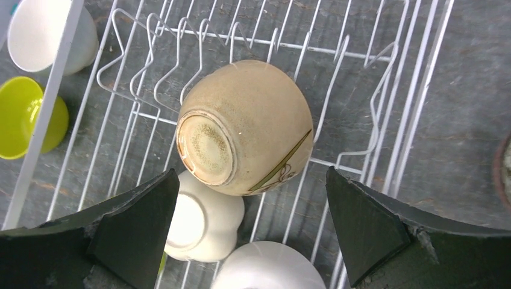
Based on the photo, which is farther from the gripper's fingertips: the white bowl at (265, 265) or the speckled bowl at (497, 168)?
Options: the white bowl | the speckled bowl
the speckled bowl
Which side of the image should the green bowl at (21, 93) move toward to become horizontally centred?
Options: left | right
right
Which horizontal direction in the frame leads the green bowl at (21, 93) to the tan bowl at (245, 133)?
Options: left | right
right
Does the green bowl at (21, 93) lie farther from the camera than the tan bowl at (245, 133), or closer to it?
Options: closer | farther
farther
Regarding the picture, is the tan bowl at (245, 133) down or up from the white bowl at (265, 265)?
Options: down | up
up
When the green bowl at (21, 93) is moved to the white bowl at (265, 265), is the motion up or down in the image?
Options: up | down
down
